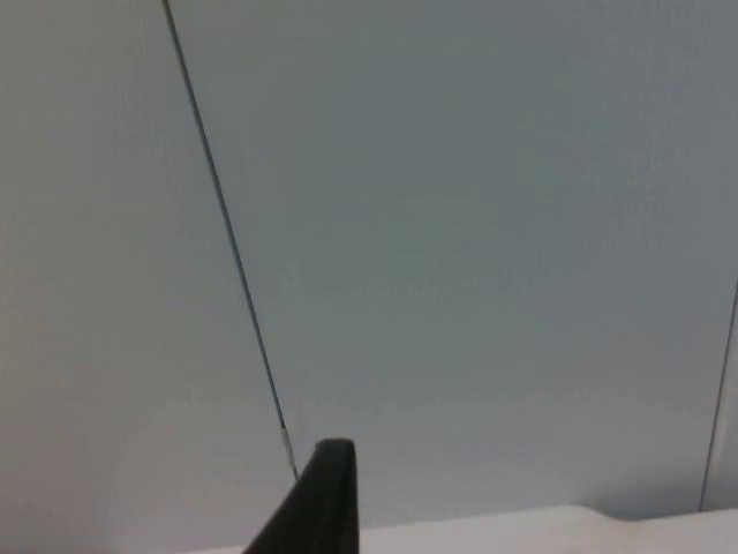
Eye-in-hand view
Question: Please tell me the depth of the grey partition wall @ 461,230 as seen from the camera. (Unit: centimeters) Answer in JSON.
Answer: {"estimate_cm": 54.0}

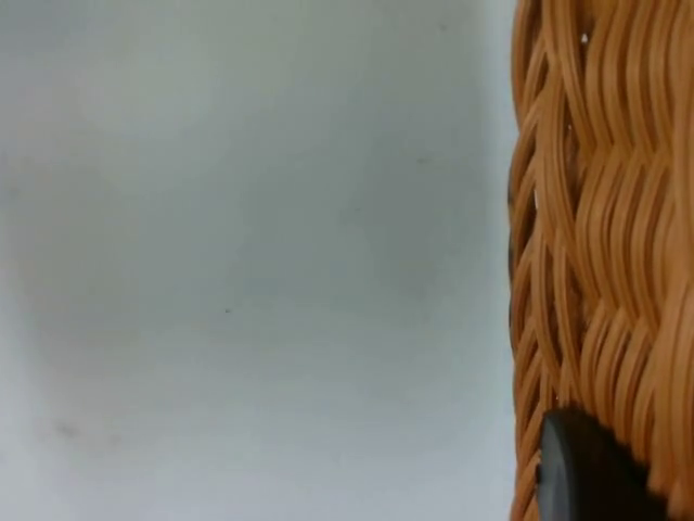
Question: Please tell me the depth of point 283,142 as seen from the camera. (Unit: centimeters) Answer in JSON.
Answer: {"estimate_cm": 27.9}

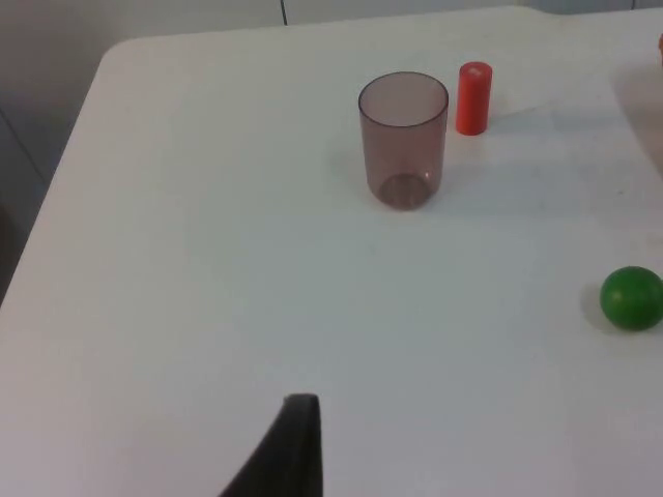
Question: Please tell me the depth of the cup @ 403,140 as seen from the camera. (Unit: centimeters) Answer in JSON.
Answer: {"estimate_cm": 48.1}

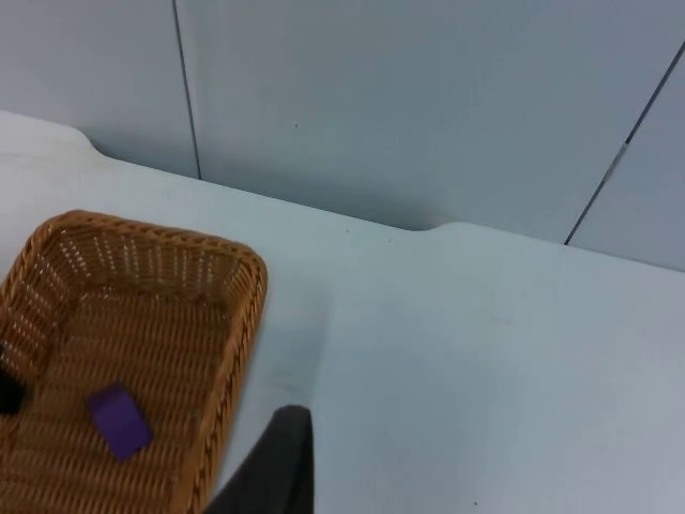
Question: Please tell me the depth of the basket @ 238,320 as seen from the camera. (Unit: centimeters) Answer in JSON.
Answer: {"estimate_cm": 53.0}

